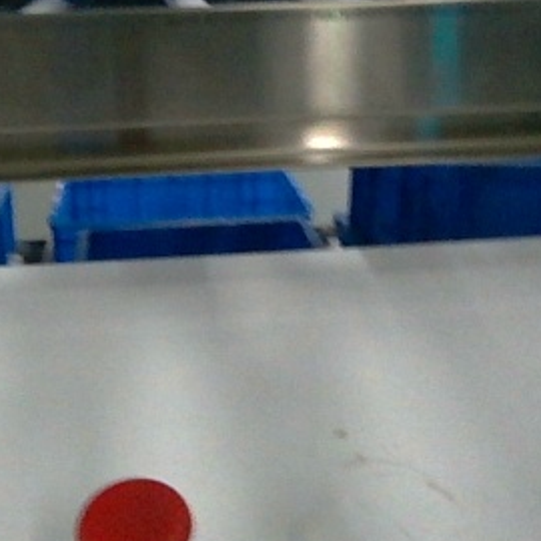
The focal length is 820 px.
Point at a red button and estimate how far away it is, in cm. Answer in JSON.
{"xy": [135, 525], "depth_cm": 26.3}
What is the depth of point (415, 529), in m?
0.346
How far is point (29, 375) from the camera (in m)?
0.441
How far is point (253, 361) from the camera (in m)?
0.448
